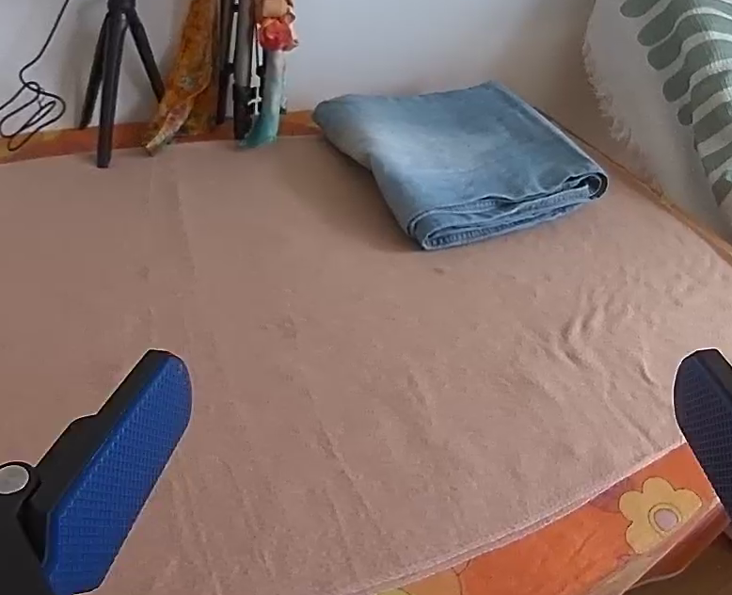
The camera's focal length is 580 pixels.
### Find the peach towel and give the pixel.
(257,314)

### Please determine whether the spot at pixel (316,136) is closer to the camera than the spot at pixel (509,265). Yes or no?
No.

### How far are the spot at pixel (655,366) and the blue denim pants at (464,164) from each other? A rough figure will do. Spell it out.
Eleven inches.

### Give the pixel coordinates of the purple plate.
Not visible.

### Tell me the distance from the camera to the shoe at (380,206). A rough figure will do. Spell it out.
Not in view.

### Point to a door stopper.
Door stopper not visible.

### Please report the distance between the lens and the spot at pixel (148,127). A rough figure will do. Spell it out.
Twenty-three inches.

